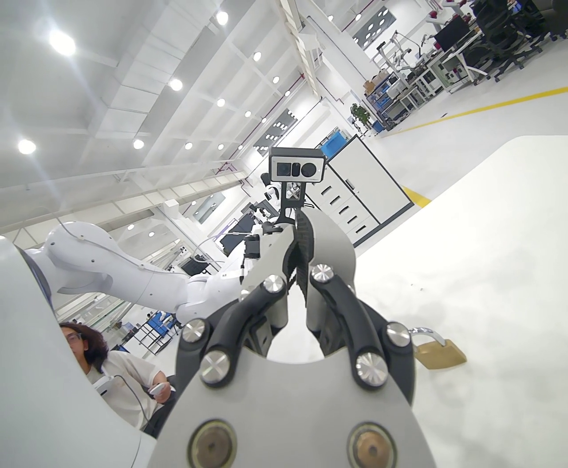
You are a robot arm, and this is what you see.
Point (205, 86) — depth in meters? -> 3.93m.
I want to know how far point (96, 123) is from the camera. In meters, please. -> 2.88m.
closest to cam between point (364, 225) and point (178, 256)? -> Point (364, 225).
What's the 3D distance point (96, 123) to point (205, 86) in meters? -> 2.00m.
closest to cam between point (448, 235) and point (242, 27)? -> Point (448, 235).
